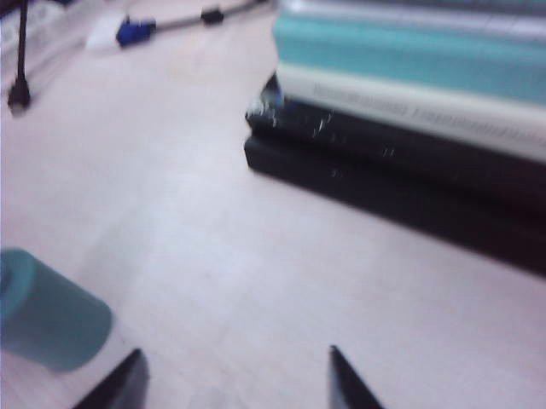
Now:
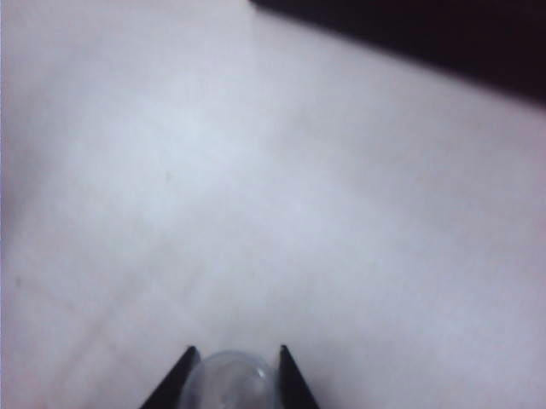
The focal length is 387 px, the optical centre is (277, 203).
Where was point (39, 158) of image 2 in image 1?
[129, 266]
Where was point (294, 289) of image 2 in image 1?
[281, 336]
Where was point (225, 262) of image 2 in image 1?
[242, 324]
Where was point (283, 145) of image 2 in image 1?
[273, 252]
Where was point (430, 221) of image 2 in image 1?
[354, 294]
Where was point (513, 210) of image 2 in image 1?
[397, 286]
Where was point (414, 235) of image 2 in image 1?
[345, 302]
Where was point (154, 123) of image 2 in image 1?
[197, 241]
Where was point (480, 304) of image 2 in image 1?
[379, 339]
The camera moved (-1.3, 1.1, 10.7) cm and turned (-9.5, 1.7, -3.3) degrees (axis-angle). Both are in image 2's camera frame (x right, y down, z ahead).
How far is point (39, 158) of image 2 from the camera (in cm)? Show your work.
Match in image 1: (129, 266)
Lens distortion: small
Without the rotation = (129, 266) rotated by (9.5, -1.7, 3.3) degrees = (116, 193)
Shift in x = 116 - 39 = 77 px
Pixels from centre = 116 - 277 = -161 px
Depth = (focal length · move right - pixels from centre · move ahead) / shift = (387 · (-1.3) - (-161) · 10.7) / 77 = (-503.1 - (-1722.7)) / 77 = 1219.6 / 77 = 15.8 cm
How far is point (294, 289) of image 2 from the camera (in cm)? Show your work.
Match in image 1: (281, 336)
Lens distortion: small
Without the rotation = (281, 336) rotated by (9.5, -1.7, 3.3) degrees = (264, 267)
Shift in x = 264 - 294 = -30 px
Pixels from centre = 264 - 277 = -13 px
Depth = (focal length · move right - pixels from centre · move ahead) / shift = (387 · (-1.3) - (-13) · 10.7) / (-30) = (-503.1 - (-139.1)) / (-30) = -364 / (-30) = 12.1 cm
